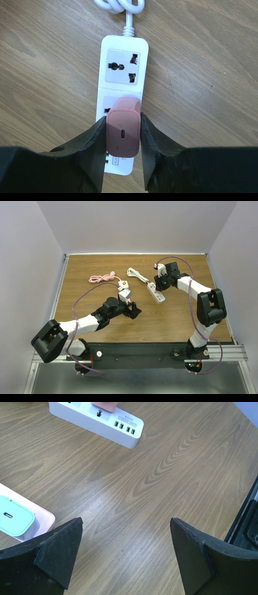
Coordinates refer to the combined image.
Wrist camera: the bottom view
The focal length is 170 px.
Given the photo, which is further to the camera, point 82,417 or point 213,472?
point 213,472

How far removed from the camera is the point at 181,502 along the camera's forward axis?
12.41 inches

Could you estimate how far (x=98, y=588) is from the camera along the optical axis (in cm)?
22.1

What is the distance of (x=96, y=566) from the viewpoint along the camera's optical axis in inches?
9.04

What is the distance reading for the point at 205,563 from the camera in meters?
0.080

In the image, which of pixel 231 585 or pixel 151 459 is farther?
pixel 151 459

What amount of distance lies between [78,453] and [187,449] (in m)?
0.233

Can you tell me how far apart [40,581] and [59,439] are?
24.7cm

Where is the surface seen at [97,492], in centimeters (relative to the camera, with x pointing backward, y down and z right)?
(-26.7, -1.0, -5.0)

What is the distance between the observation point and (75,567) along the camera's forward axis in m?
0.221

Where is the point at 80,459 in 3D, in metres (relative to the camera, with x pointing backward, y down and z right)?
(-0.276, -0.063, -0.078)

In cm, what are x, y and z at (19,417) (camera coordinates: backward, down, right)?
(-26.7, -12.7, -17.0)

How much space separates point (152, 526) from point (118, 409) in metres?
0.213

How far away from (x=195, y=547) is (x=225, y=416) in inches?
20.39

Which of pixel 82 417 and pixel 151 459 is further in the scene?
pixel 151 459

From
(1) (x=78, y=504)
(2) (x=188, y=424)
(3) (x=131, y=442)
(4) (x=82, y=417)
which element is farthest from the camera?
(2) (x=188, y=424)

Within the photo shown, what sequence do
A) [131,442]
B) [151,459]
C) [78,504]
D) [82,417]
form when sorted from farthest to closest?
[151,459] > [131,442] > [82,417] > [78,504]

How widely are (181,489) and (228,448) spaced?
8.29 inches

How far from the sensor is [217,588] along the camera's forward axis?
0.068m

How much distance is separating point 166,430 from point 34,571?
14.43 inches

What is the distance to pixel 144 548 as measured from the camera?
261mm

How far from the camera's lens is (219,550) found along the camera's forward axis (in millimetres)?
73

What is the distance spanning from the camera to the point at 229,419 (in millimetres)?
474
